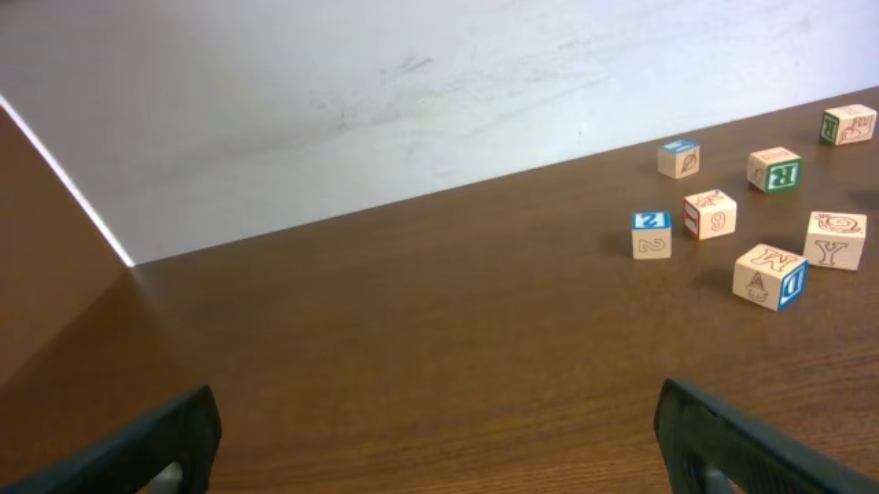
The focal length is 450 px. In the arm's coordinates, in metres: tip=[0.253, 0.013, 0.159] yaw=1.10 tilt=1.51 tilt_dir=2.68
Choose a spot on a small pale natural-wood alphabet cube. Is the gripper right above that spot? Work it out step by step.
Small pale natural-wood alphabet cube: pixel (771, 273)
Going straight down, the gripper lands: below the image
Gap right in the image ≈ 0.193 m
Gap up in the image ≈ 0.179 m
Image right, in the arm's axes = (cos(yaw), sin(yaw)) = (cos(1.10), sin(1.10)) = (0.454, 0.891)
Image up, in the arm's axes = (-sin(yaw), cos(yaw)) = (-0.891, 0.454)
Move = gap right × image right + gap up × image up = 0.193 × (0.454, 0.891) + 0.179 × (-0.891, 0.454) = (-0.072, 0.253) m
Target = tip + move = (0.253, 0.013) + (-0.072, 0.253) = (0.181, 0.266) m
Distance to move = √((-0.072)² + 0.253²) = 0.263 m
Lined up (within 0.02 m)? 0.263 ≥ 0.02, so no
